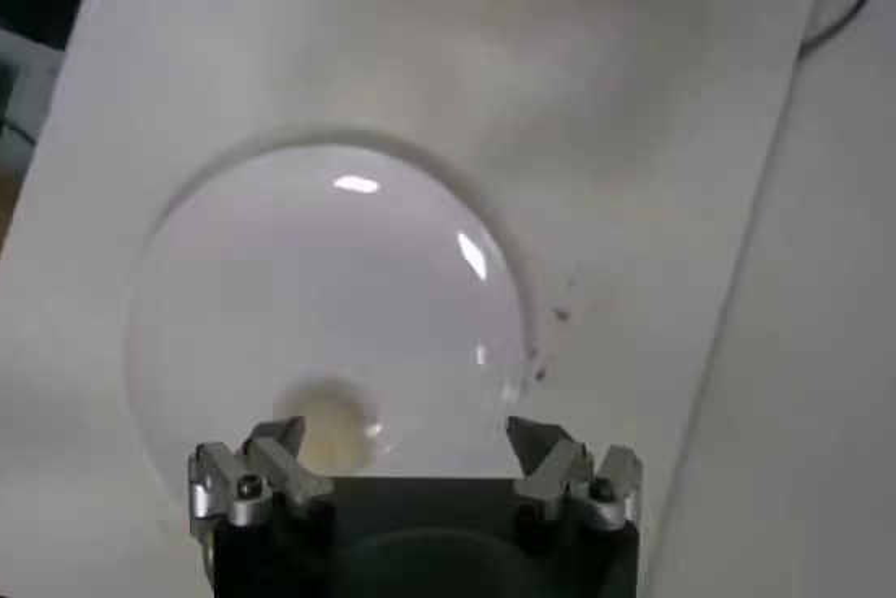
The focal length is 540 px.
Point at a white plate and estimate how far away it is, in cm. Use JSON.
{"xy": [323, 283], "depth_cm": 43.0}
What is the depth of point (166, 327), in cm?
40.6
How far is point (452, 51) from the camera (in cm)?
44.4
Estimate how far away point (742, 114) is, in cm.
48.1
